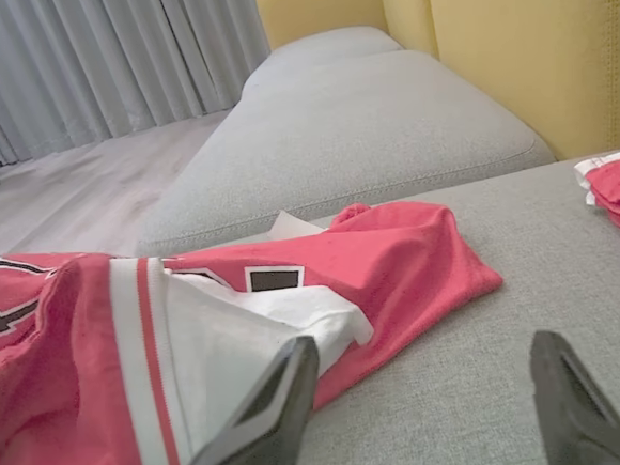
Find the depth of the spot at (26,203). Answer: About 2.717 m
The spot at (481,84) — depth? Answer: About 1.050 m
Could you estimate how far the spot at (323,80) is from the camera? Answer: About 1.221 m
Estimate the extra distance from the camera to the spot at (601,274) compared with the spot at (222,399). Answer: About 0.060 m
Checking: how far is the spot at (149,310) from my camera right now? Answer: About 0.207 m
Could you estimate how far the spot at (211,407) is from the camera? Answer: About 0.200 m
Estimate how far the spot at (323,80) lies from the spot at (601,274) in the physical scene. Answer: About 1.027 m
